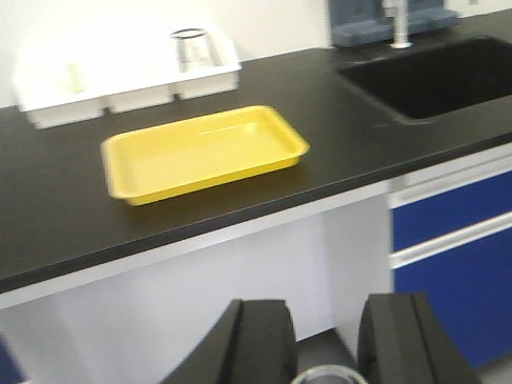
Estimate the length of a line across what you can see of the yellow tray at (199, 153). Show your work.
Physical size ≈ 33.3 cm
Edges: (106, 174), (295, 133)
Apparent size = √((295 − 106)² + (174 − 133)²) = 193 px
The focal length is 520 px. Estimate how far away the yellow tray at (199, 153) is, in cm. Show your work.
Distance = focal length × physical size ÷ apparent size = 520 × 33.3 ÷ 193 = 89.7 cm
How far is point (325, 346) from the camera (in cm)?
153.6
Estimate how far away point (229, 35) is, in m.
1.41
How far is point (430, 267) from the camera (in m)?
1.09
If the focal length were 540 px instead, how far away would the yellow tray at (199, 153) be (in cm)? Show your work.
Distance = focal length × physical size ÷ apparent size = 540 × 33.3 ÷ 193 = 93.2 cm
